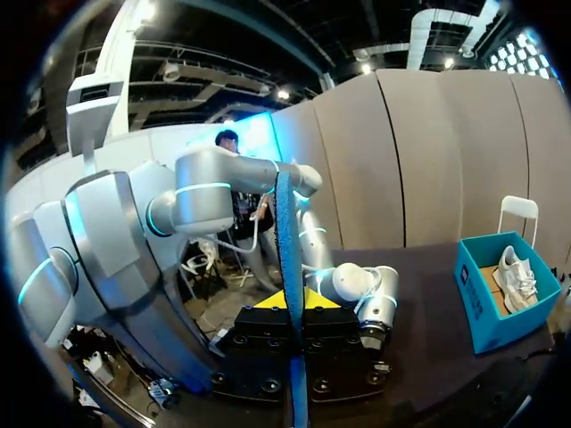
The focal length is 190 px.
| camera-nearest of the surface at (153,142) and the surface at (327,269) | the surface at (327,269) |
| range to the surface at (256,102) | 4.15 m |
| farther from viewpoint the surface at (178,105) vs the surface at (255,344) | the surface at (178,105) |
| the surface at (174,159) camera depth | 2.34 m |
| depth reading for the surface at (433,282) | 0.52 m |
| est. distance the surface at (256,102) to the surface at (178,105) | 2.03 m |
